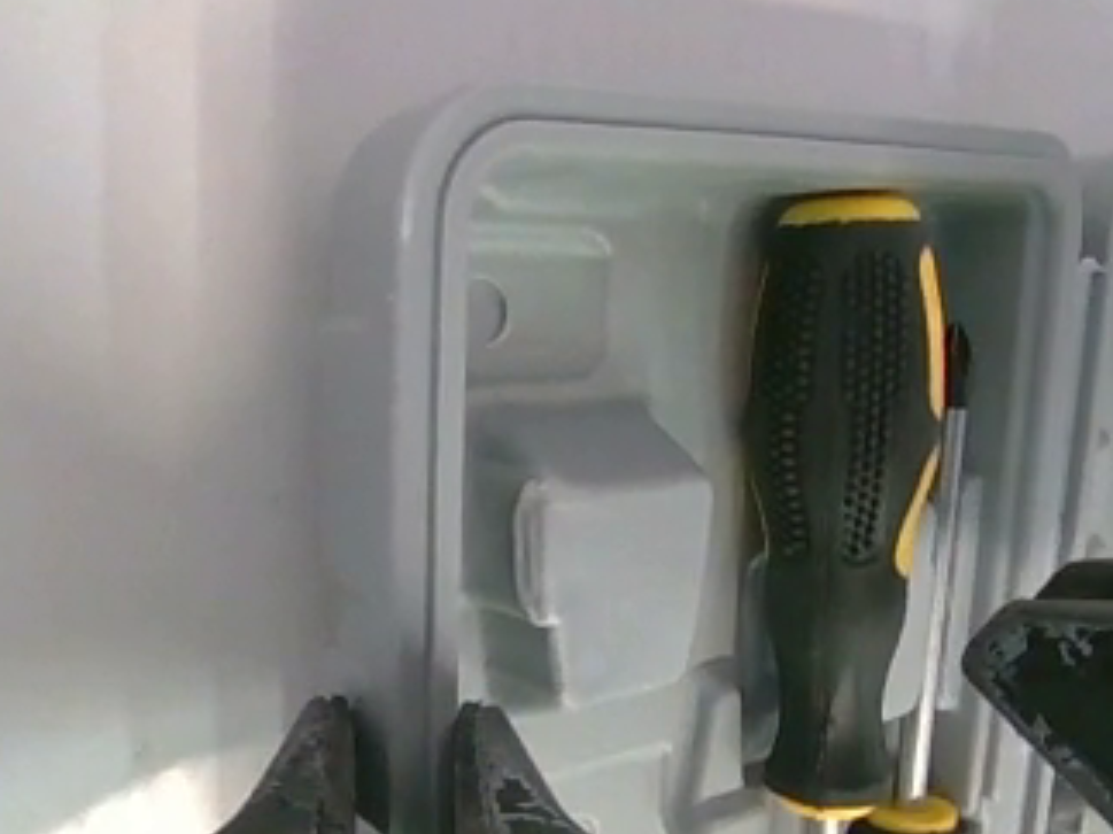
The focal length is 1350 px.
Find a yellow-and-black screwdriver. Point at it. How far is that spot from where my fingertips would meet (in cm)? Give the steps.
Where the fingertips would meet: pixel (407, 742), depth ≈ 14.9 cm
Yellow-and-black screwdriver: pixel (849, 311), depth ≈ 16.6 cm
Ahead = object depth - fingertip depth = 16.6 - 14.9 = 1.7 cm
Right of the fingertips ≈ 5.5 cm
Down from the fingertips ≈ -5.1 cm
Distance = √(ahead² + right² + down²) = √(1.7² + 5.5² + (-5.1)²) = 7.7 cm
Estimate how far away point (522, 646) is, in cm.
15.7
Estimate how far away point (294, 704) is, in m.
0.158
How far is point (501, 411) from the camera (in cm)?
15.7
